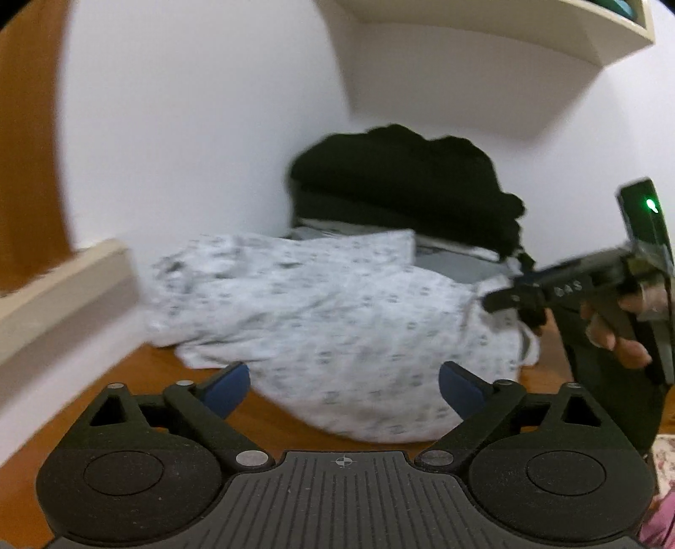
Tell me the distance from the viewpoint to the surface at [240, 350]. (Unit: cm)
Approx. 24.0 cm.

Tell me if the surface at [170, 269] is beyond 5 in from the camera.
Yes.

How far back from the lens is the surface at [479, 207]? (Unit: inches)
Approx. 14.0 in.

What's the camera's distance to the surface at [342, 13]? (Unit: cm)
Approx. 42.2 cm.

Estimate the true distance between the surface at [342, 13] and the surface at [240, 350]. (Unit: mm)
Approx. 587 mm.

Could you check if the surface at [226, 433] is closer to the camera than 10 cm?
Yes.

